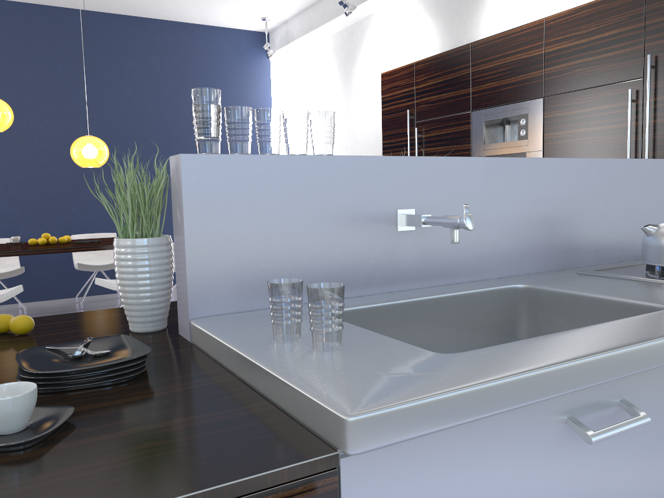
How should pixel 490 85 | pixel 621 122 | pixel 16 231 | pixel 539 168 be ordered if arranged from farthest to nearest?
pixel 16 231, pixel 490 85, pixel 621 122, pixel 539 168

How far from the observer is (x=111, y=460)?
763 mm

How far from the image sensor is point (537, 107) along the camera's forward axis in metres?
4.52

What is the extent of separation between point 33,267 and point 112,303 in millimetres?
1116

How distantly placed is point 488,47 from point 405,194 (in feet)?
12.4

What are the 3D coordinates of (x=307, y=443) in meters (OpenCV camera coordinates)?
(-0.03, 0.27, 0.80)

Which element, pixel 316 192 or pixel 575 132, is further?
pixel 575 132

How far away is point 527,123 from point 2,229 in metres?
5.85

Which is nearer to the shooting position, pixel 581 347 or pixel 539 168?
pixel 581 347

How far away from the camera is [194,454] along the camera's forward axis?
774 millimetres

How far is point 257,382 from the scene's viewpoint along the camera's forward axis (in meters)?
1.01

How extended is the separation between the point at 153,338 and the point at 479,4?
4.67m

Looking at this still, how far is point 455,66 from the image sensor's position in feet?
17.3

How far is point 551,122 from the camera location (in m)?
4.42

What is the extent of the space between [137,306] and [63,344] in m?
0.27

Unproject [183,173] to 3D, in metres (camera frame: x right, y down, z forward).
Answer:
(-0.35, -0.18, 1.34)

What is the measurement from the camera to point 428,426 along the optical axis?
32.0 inches

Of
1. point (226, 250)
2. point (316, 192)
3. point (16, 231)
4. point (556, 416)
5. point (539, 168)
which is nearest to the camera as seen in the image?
point (556, 416)

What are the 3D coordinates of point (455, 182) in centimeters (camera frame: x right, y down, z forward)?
(38, -20, 176)

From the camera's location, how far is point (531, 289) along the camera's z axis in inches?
68.5

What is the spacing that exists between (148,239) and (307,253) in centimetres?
40

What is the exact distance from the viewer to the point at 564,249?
6.65 ft

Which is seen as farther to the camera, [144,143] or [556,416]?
[144,143]
